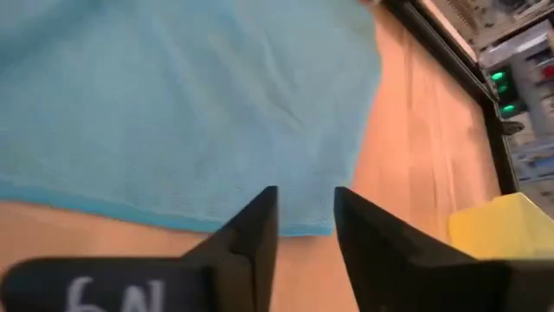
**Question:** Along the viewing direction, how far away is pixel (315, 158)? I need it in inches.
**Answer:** Estimated at 8.7 inches.

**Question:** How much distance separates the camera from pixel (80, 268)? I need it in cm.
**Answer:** I'd estimate 3.4 centimetres.

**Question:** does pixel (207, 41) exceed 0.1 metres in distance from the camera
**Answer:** yes

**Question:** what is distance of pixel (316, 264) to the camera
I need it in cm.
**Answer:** 18.6 centimetres from the camera.

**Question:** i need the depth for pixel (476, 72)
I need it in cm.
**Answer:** Somewhere near 52.8 centimetres.

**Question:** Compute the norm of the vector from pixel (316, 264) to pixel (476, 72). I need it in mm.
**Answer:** Roughly 544 millimetres in a straight line.

